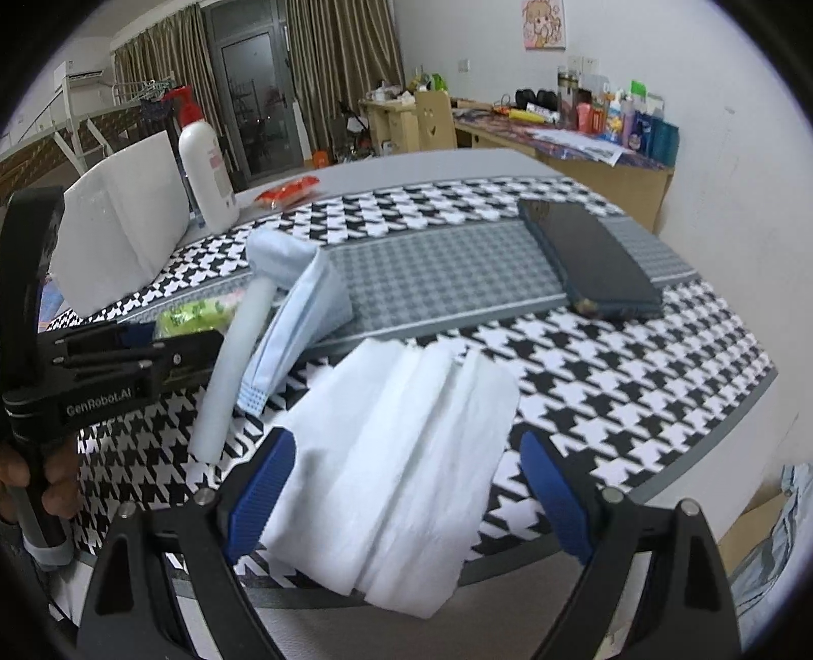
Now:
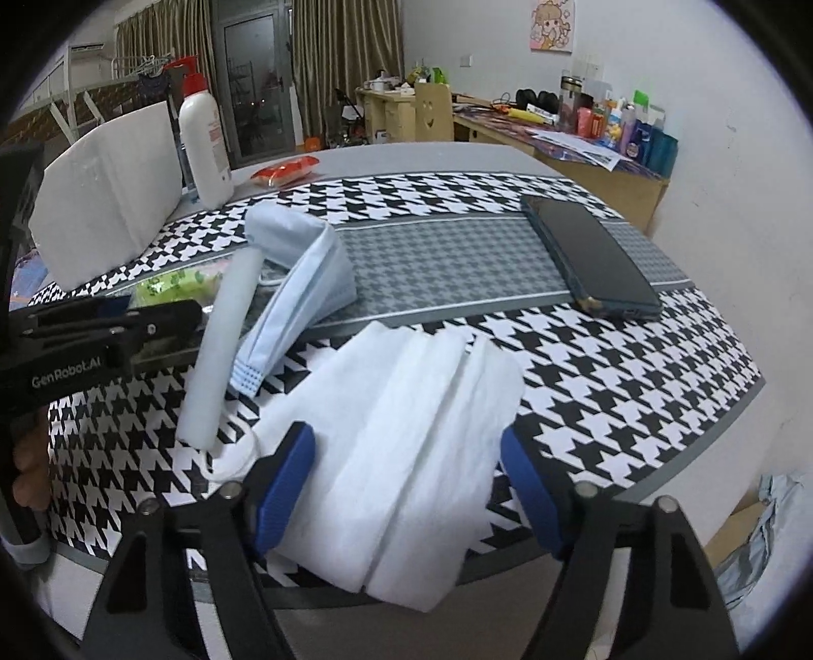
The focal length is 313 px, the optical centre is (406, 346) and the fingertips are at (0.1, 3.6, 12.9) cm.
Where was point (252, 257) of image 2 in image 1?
[265, 282]
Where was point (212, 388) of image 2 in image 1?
[220, 408]
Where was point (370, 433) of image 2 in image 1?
[361, 447]
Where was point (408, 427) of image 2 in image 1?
[397, 440]
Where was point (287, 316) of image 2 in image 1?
[287, 338]
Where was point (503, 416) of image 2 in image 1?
[499, 427]
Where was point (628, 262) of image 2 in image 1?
[627, 260]
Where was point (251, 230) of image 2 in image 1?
[252, 256]
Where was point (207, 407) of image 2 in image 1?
[215, 426]
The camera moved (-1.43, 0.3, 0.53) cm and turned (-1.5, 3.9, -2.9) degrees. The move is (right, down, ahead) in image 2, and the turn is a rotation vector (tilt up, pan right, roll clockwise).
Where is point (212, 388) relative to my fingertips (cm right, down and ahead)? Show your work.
In image 1: (220, 408)
Lens distortion: too large to triangulate
Depth ≈ 12.0 cm
Right of the camera ≈ -8.8 cm
Down from the camera ≈ 1.9 cm
From the fingertips = (right, down, depth) - fingertips = (-8.8, 1.9, 12.0) - (0.1, 3.6, 12.9) = (-8.9, -1.7, -0.9) cm
Between the fingers? no
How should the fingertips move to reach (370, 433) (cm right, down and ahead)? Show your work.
In image 1: (361, 447)
Lens distortion: small
Without the rotation = (361, 447) rotated by (1.5, -3.9, 2.9) degrees = (335, 436)
Parallax in x = 335 - 370 = -35 px
Pixels from centre = 335 - 406 = -71 px
Depth = (focal length · move right - pixels from centre · move ahead) / parallax = (313 · (-1.43) - (-71) · 0.53) / (-35) = (-447.59 - (-37.63)) / (-35) = -409.96 / (-35) = 11.7 cm
Right of the camera ≈ -1.4 cm
Down from the camera ≈ 3.4 cm
From the fingertips = (right, down, depth) - fingertips = (-1.4, 3.4, 11.7) - (0.1, 3.6, 12.9) = (-1.5, -0.2, -1.2) cm
Between the fingers? yes
